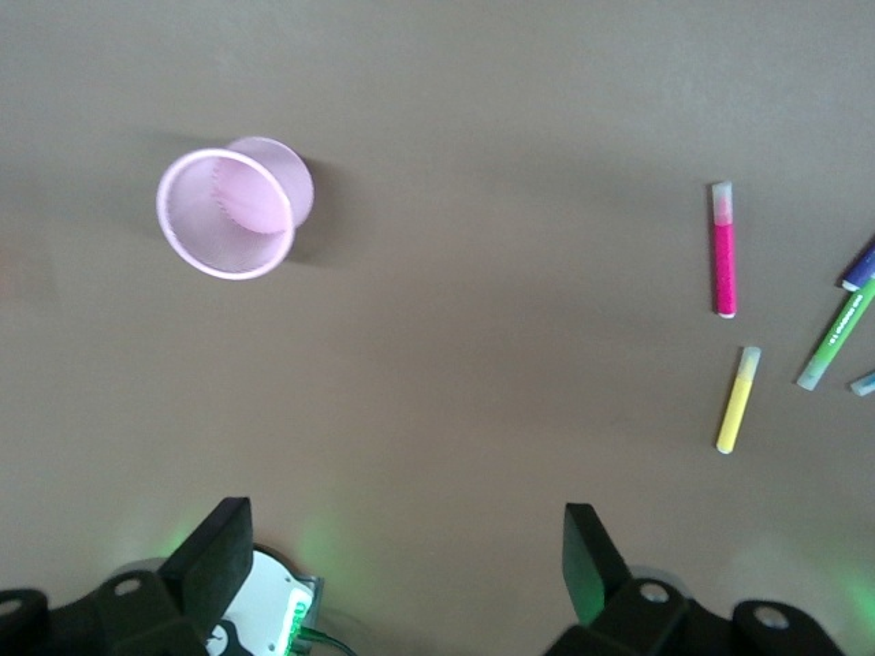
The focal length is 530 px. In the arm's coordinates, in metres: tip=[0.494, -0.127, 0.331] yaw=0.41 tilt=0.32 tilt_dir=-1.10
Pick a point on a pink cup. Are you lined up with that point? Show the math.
Pink cup: at (226, 212)
Spot straight below the gripper: (421, 254)
Gap right in the picture ≈ -0.164 m
Gap up in the picture ≈ 0.043 m
Picture right, in the arm's axes = (cos(yaw), sin(yaw)) = (cos(0.41), sin(0.41)) = (0.917, 0.399)
Picture up, in the arm's axes = (-sin(yaw), cos(yaw)) = (-0.399, 0.917)
Move = gap right × picture right + gap up × picture up = -0.164 × (0.917, 0.399) + 0.043 × (-0.399, 0.917) = (-0.168, -0.026) m
Goal = tip + move = (0.494, -0.127) + (-0.168, -0.026) = (0.326, -0.153) m
Length of the move = √((-0.168)² + (-0.026)²) = 0.170 m
Lined up (within 0.02 m)? 0.170 ≥ 0.02, so no
